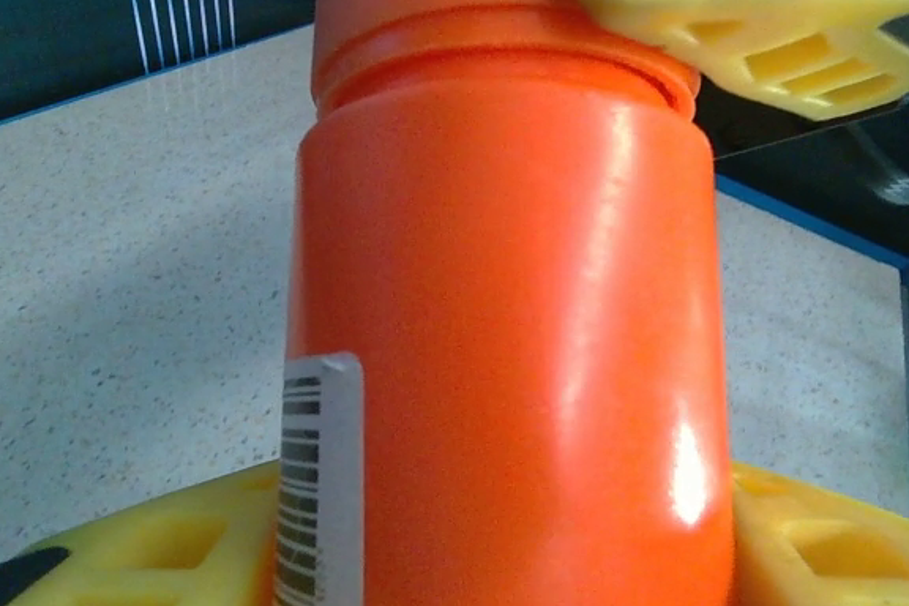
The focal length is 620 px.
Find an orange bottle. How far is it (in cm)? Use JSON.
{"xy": [507, 229], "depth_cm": 5.5}
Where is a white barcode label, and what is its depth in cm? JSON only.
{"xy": [317, 579], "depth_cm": 5.7}
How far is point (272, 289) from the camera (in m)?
0.41
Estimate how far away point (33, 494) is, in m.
0.28
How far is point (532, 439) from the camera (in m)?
0.05
